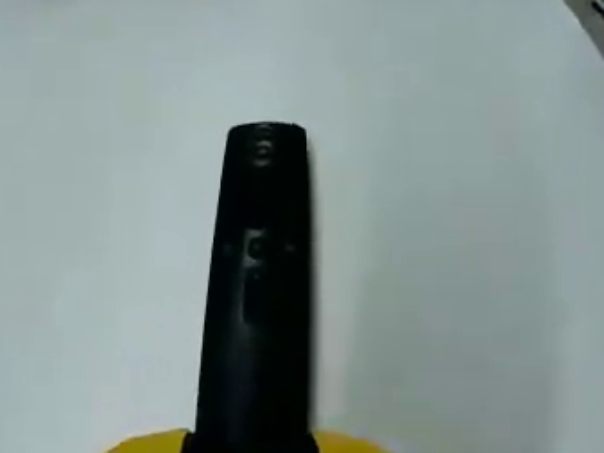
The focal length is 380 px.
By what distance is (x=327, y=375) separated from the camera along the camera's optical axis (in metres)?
0.14

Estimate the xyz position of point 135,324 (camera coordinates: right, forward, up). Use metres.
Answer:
(-0.070, 0.145, -0.042)

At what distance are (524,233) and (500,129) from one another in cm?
7.5

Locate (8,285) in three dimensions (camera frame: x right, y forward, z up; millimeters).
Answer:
(-144, 144, -29)

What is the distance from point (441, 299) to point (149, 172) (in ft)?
0.51

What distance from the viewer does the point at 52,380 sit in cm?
12.9

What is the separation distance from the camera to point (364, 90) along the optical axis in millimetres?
220

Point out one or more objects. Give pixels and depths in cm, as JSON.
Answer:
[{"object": "white counter", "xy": [20, 142], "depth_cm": 18.4}]

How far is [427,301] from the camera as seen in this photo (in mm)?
163

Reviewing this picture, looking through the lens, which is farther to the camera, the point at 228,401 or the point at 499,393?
the point at 499,393

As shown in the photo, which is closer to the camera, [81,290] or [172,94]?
[81,290]

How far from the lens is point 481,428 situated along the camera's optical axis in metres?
0.14

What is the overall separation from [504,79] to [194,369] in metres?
0.28

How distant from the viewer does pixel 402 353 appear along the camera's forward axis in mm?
151

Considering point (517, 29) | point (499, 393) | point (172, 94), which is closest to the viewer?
point (499, 393)

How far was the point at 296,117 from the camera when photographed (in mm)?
204

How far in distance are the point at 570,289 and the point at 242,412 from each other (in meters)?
0.18

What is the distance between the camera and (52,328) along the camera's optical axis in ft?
0.46
